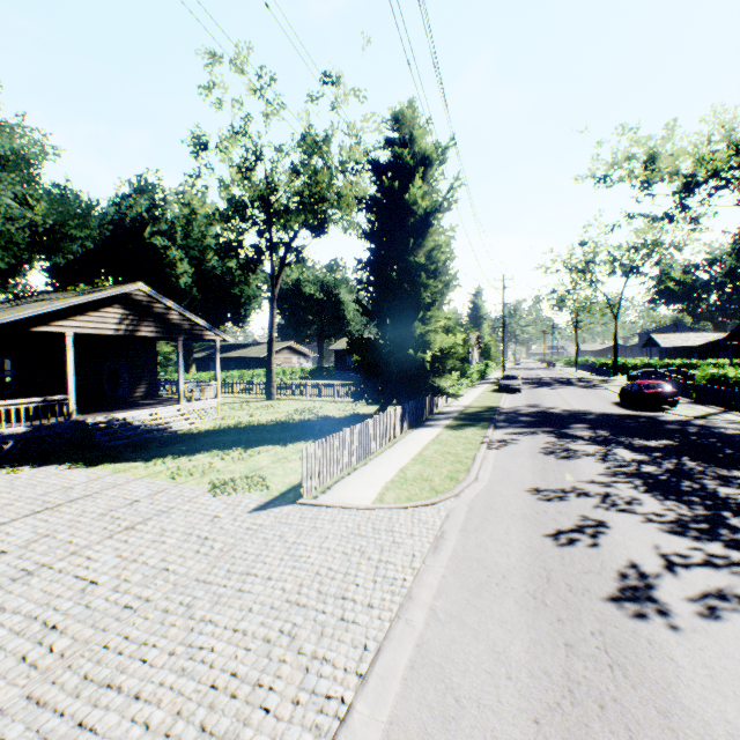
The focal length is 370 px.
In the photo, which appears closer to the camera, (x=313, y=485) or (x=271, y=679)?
(x=271, y=679)

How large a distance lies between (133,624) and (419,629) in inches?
144

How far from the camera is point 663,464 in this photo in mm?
11391

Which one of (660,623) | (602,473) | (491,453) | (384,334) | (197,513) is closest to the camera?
(660,623)

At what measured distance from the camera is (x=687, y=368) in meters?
53.7

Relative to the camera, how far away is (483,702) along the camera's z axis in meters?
3.64

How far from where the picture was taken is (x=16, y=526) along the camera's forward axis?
301 inches

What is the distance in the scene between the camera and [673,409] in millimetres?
21594

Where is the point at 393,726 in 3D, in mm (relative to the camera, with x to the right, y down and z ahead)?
(219, 3291, 3414)

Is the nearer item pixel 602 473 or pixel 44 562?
pixel 44 562

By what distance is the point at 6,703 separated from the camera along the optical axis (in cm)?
370

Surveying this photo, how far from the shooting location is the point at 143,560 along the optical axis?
20.7 feet

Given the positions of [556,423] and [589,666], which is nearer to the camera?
[589,666]

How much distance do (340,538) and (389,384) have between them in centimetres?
1188

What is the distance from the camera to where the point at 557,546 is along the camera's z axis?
21.6 ft

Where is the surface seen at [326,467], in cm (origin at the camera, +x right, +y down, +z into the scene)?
(-116, 260, 986)

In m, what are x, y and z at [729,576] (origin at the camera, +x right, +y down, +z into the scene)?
(5.49, 3.16, 5.66)

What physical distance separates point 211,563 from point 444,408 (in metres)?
18.5

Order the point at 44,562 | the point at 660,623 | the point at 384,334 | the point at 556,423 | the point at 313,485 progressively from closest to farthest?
the point at 660,623 → the point at 44,562 → the point at 313,485 → the point at 556,423 → the point at 384,334

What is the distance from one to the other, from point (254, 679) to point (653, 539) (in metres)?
7.06

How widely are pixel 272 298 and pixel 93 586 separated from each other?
25341mm

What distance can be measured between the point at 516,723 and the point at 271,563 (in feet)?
13.1

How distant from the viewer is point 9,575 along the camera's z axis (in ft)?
19.4
